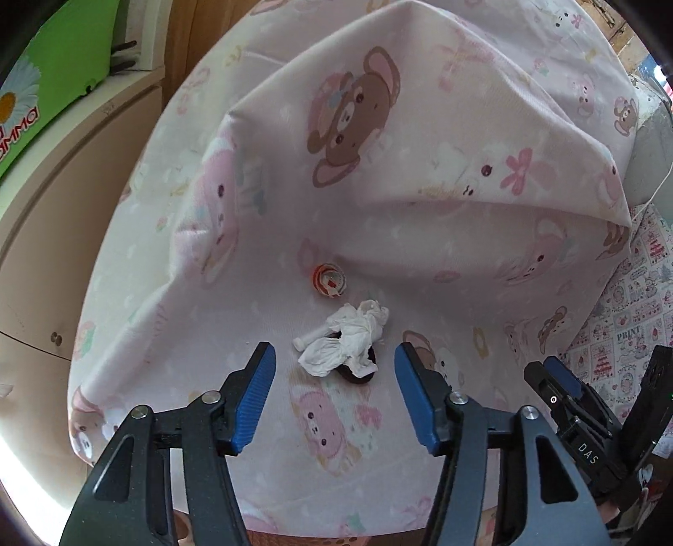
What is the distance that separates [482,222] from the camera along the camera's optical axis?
16.2 centimetres

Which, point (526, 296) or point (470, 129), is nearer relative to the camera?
point (470, 129)

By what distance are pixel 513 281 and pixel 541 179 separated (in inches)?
4.49

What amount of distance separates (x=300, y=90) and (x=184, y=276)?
0.12 m

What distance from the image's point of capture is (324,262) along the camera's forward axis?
0.655ft

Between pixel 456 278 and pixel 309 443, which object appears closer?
pixel 309 443

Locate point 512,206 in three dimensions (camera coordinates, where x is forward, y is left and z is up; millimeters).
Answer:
(143, -123, 51)

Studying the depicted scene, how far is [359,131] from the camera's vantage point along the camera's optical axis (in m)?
0.14

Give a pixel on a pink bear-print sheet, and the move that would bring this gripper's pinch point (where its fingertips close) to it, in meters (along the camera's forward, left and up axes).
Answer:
[420,125], offset (-0.001, -0.052, 0.128)

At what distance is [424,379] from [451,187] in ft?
0.37

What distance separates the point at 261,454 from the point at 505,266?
0.22 m

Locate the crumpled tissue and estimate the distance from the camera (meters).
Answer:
[348,340], 0.163 meters

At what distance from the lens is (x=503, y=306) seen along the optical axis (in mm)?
236

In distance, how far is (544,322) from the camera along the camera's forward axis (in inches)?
11.11

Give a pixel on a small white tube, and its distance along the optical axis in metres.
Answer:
(309, 339), 0.174 metres

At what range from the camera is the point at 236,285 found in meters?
0.16

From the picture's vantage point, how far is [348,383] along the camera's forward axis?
0.577 feet

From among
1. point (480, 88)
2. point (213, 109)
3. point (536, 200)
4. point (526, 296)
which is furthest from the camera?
point (526, 296)

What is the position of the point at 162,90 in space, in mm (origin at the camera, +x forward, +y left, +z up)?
(270, 290, 321)

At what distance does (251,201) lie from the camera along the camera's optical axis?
0.15m
